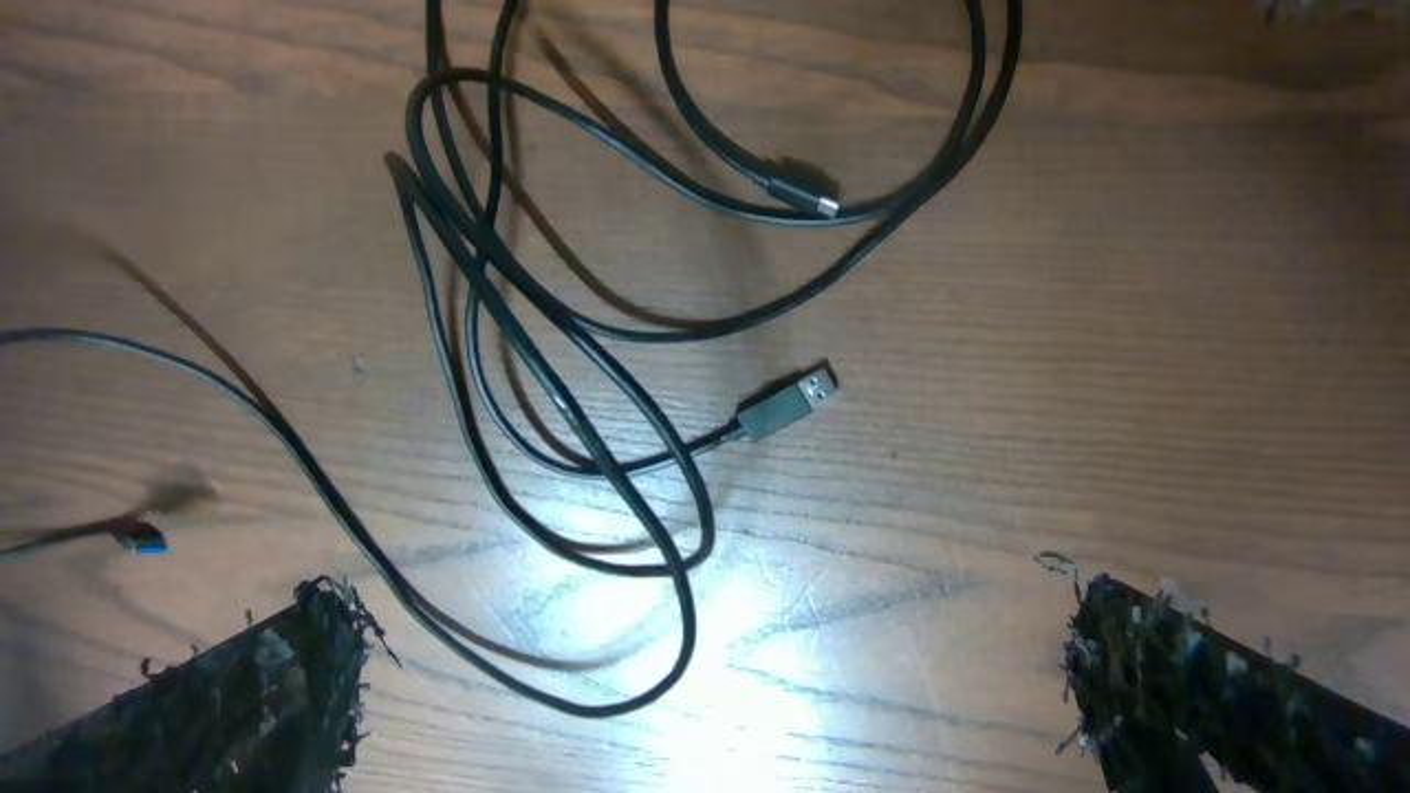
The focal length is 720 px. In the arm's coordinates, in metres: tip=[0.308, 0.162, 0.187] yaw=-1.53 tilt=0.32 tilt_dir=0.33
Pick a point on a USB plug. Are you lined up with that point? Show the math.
USB plug: at (798, 397)
Going straight down, the gripper lands at: (746, 424)
Offset right in the image ≈ 0.021 m
Offset up in the image ≈ 0.012 m
Image right, in the arm's axes = (cos(yaw), sin(yaw)) = (cos(-1.53), sin(-1.53)) = (0.041, -0.999)
Image up, in the arm's axes = (-sin(yaw), cos(yaw)) = (0.999, 0.041)
Move = offset right × image right + offset up × image up = 0.021 × (0.041, -0.999) + 0.012 × (0.999, 0.041) = (0.013, -0.020) m
Target = tip + move = (0.308, 0.162) + (0.013, -0.020) = (0.321, 0.142) m
Distance to move = √(0.013² + (-0.020)²) = 0.024 m
Lined up (within 0.02 m)? 0.024 ≥ 0.02, so no
